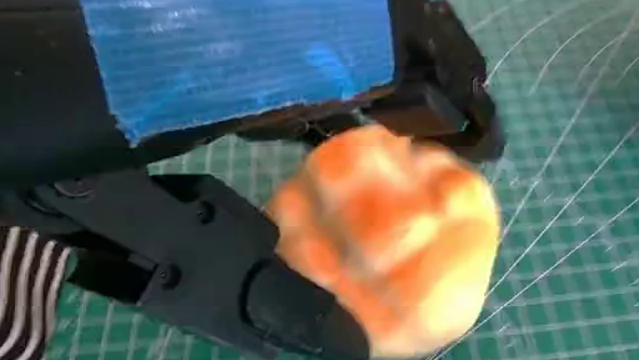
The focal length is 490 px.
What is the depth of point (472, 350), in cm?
15.7
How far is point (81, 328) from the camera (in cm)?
16.3
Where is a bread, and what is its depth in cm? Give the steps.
Location: (385, 218)
Endpoints: (319, 146), (474, 320)
Span in the image = sqrt((474 - 319)^2 + (320 - 146)^2) = 233 px
True span ≈ 6.0 cm
Distance = focal length * true span / span in the image = 490 * 6.0 / 233 = 12.6 cm
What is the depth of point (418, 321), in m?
0.118
